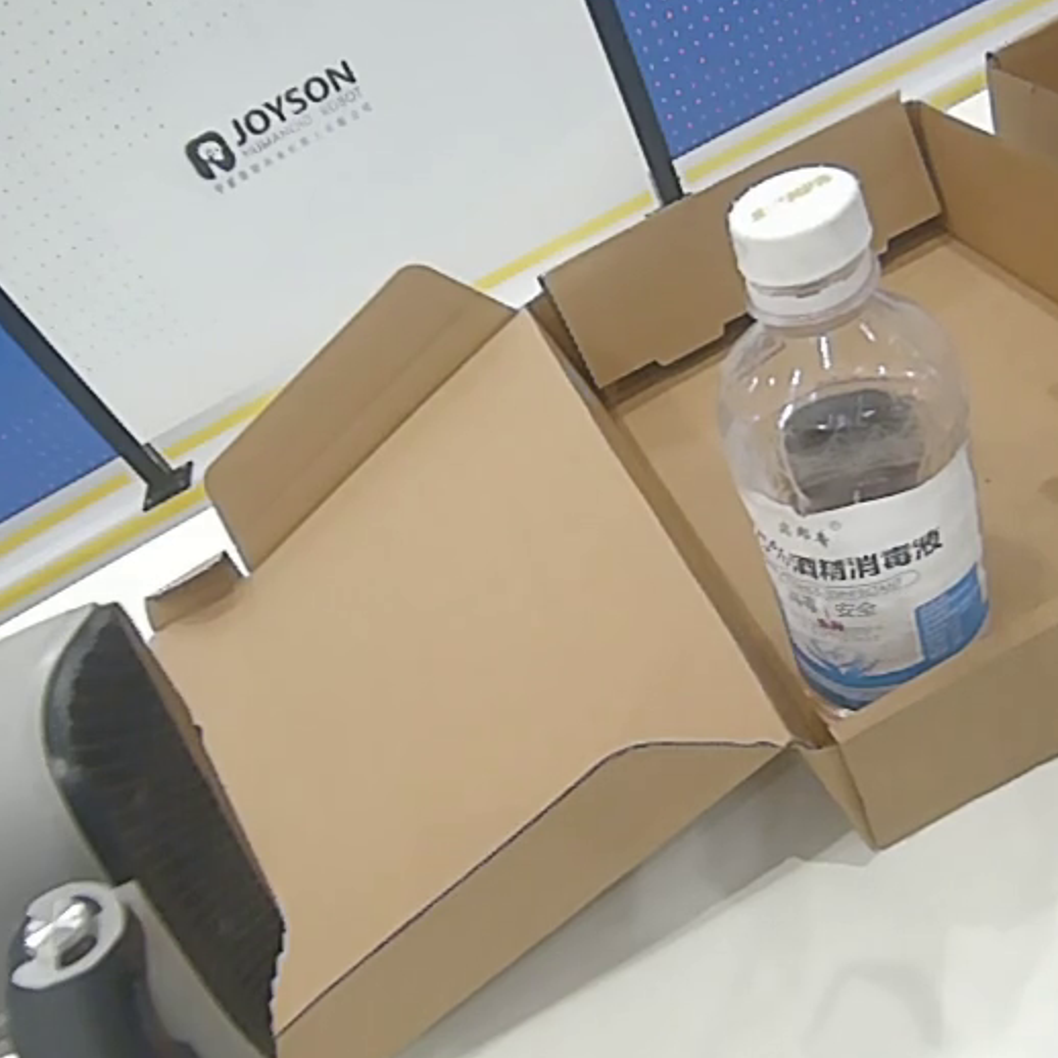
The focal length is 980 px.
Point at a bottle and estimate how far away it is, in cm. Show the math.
Position in the image: (838, 401)
Endpoints: (731, 469), (964, 391)
Size in the image = √((964 − 731)² + (469 − 391)²) = 246 px
Actual size ≈ 6.0 cm
Depth = focal length × actual size / size in the image = 980 × 6.0 / 246 = 23.9 cm
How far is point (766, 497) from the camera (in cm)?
25.7
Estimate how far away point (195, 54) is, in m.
2.002
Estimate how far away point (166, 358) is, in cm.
237.1
